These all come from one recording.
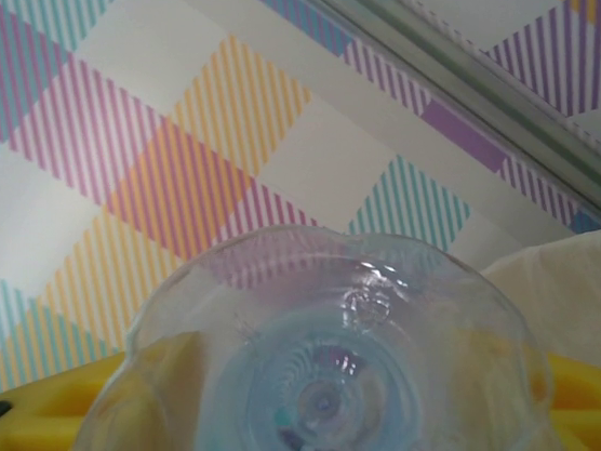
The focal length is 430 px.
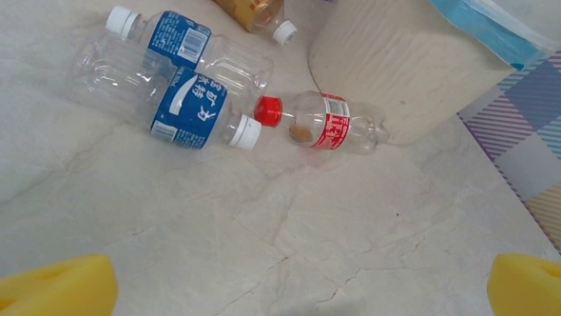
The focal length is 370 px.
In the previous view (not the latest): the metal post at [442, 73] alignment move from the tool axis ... Right 10.0 cm, up 0.7 cm
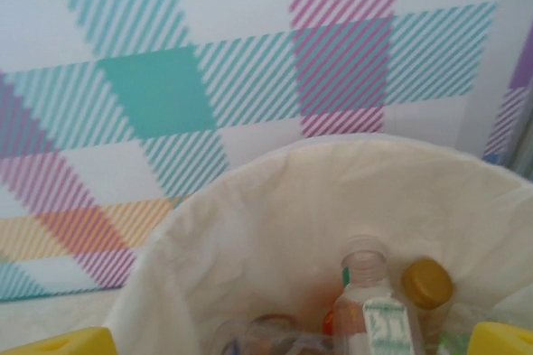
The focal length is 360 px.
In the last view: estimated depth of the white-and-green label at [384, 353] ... 24.4 cm
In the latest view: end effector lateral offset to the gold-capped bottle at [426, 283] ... Right 11.3 cm
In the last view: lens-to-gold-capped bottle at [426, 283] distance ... 28.8 cm
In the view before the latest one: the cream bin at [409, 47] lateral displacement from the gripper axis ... Right 11.9 cm
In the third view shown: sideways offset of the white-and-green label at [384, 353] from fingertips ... Right 6.7 cm
